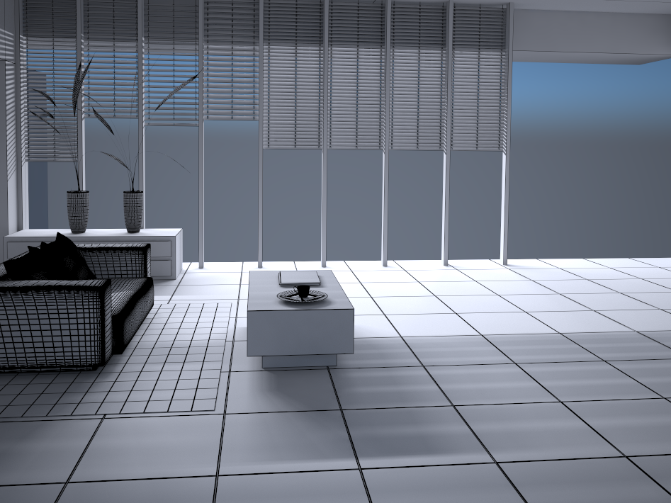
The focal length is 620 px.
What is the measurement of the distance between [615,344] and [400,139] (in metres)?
3.49

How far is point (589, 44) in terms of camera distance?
7.48 meters

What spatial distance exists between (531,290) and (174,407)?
13.0ft

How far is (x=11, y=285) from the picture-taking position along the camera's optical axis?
3.63 metres

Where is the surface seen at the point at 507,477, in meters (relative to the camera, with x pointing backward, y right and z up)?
(-2.75, 0.72, -0.94)

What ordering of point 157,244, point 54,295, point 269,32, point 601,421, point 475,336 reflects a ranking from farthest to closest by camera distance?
point 269,32
point 157,244
point 475,336
point 54,295
point 601,421

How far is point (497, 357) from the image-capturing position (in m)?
4.24

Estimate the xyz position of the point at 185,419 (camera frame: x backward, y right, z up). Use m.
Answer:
(-3.24, -0.75, -0.84)

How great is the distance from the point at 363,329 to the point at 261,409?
1.58 metres

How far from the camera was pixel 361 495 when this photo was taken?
102 inches

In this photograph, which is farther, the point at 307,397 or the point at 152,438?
the point at 307,397

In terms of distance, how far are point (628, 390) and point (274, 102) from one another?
4685 millimetres

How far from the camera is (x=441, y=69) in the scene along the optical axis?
7.10 meters

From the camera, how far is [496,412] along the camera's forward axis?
338 centimetres

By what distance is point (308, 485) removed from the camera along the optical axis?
2.66 meters

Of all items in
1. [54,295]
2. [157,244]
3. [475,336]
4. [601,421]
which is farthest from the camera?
[157,244]

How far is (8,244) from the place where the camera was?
242 inches

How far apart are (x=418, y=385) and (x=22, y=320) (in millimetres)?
2316

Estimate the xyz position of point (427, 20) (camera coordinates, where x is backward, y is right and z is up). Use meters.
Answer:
(-6.99, 1.07, 2.66)

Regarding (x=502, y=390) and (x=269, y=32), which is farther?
(x=269, y=32)

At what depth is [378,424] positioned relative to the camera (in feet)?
10.6

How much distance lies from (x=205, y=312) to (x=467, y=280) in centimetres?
282

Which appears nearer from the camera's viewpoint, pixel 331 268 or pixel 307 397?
pixel 307 397
